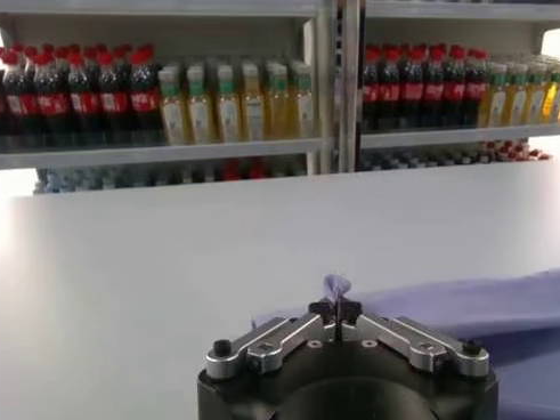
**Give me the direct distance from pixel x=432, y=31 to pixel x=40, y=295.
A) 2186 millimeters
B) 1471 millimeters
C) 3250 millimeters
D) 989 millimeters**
B

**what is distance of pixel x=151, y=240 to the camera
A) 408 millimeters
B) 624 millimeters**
A

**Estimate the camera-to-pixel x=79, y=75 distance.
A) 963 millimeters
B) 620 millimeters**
A

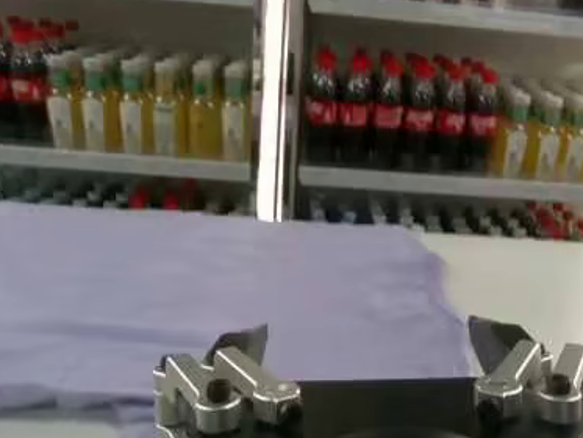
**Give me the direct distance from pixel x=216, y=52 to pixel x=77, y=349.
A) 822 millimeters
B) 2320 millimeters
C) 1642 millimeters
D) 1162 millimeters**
D

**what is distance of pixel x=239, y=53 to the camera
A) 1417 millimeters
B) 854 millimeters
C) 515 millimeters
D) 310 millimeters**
A

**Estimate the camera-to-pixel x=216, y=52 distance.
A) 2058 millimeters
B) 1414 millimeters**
B

